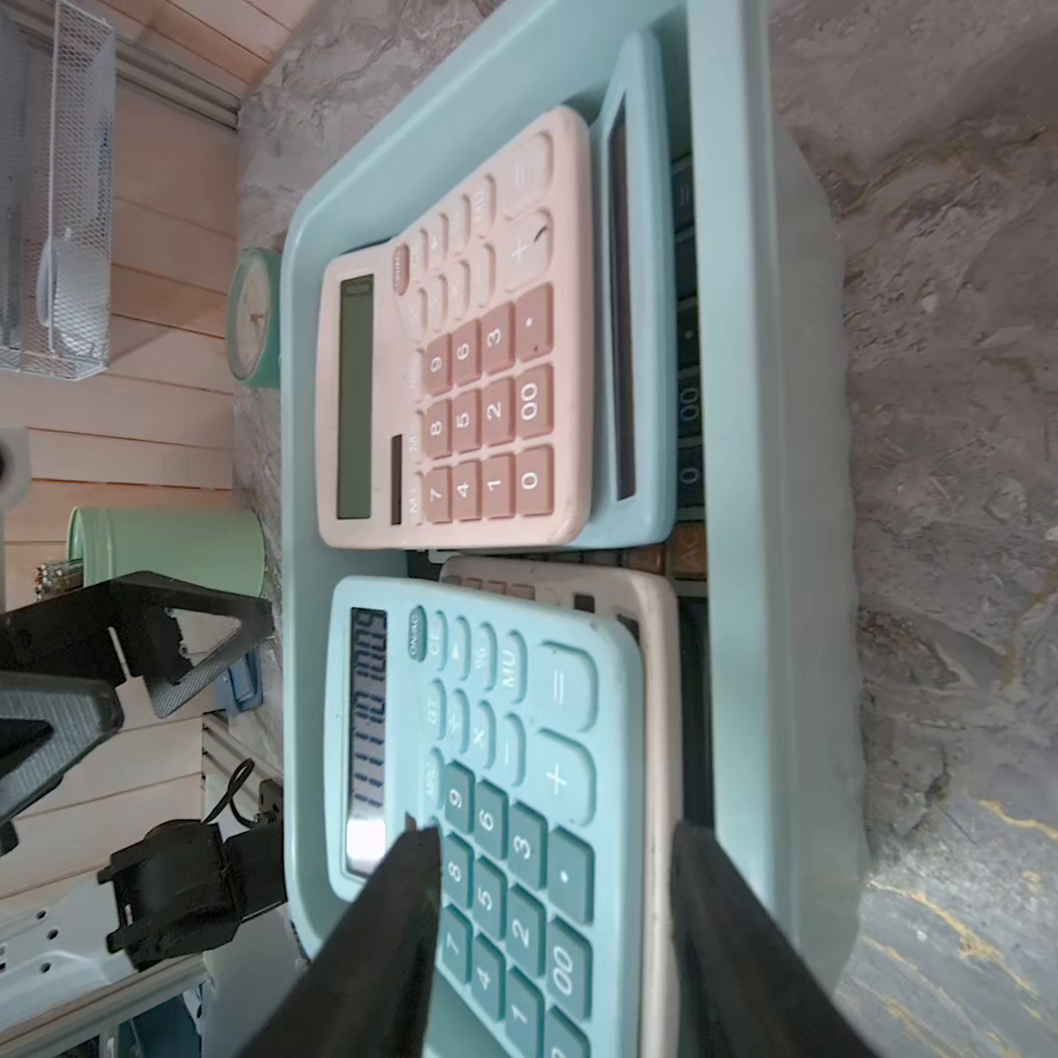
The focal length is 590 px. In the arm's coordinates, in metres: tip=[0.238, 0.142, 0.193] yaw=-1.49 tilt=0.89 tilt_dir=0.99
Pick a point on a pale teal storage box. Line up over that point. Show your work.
Pale teal storage box: at (537, 60)
Spot straight below the gripper: (897, 679)
Error right in the image ≈ -0.056 m
Error up in the image ≈ 0.179 m
Image right, in the arm's axes = (cos(yaw), sin(yaw)) = (cos(-1.49), sin(-1.49)) = (0.081, -0.997)
Image up, in the arm's axes = (-sin(yaw), cos(yaw)) = (0.997, 0.081)
Move = error right × image right + error up × image up = -0.056 × (0.081, -0.997) + 0.179 × (0.997, 0.081) = (0.174, 0.070) m
Target = tip + move = (0.238, 0.142) + (0.174, 0.070) = (0.412, 0.212) m
Length of the move = √(0.174² + 0.070²) = 0.188 m
Already lined up (within 0.02 m)? 0.188 ≥ 0.02, so no
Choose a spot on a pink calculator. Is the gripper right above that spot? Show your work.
Pink calculator: at (455, 321)
Spot straight below the gripper: (897, 679)
Error right in the image ≈ -0.103 m
Error up in the image ≈ 0.121 m
Image right, in the arm's axes = (cos(yaw), sin(yaw)) = (cos(-1.49), sin(-1.49)) = (0.081, -0.997)
Image up, in the arm's axes = (-sin(yaw), cos(yaw)) = (0.997, 0.081)
Move = error right × image right + error up × image up = -0.103 × (0.081, -0.997) + 0.121 × (0.997, 0.081) = (0.112, 0.112) m
Target = tip + move = (0.238, 0.142) + (0.112, 0.112) = (0.350, 0.254) m
Length of the move = √(0.112² + 0.112²) = 0.158 m
Lined up (within 0.02 m)? 0.158 ≥ 0.02, so no
